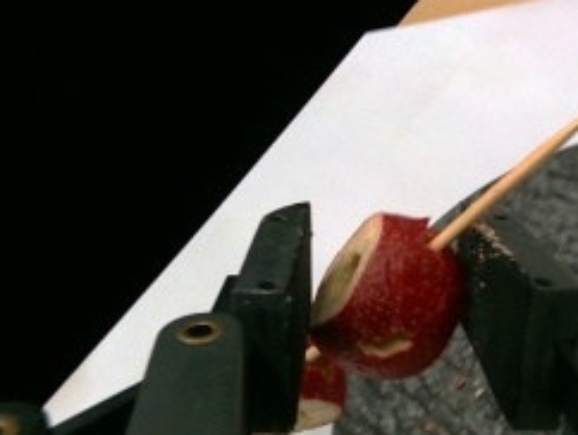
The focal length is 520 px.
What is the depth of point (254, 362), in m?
0.08
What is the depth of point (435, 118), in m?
0.37
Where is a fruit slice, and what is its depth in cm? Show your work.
Location: (388, 304)
Endpoints: (355, 369), (427, 226)
Apparent size = √((427 − 355)² + (369 − 226)²) = 160 px
Actual size ≈ 3.0 cm
Depth = focal length × actual size ÷ apparent size = 520 × 3.0 ÷ 160 = 9.8 cm
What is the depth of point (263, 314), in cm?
7.6
